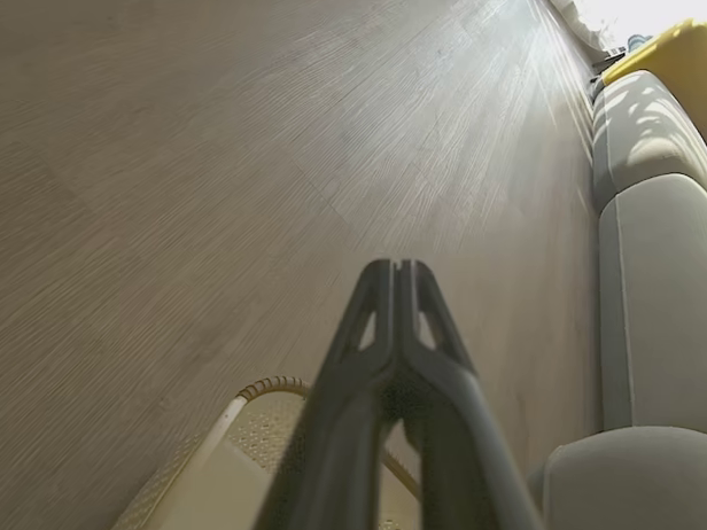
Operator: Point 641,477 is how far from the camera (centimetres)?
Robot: About 61.8 centimetres.
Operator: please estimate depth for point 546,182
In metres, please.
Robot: About 1.587 metres.
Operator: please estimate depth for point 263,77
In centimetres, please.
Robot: About 85.5 centimetres.
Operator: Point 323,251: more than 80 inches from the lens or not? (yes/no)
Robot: No.
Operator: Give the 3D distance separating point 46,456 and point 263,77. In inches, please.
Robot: About 23.4 inches.
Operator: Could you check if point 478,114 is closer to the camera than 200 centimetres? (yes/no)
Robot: Yes.
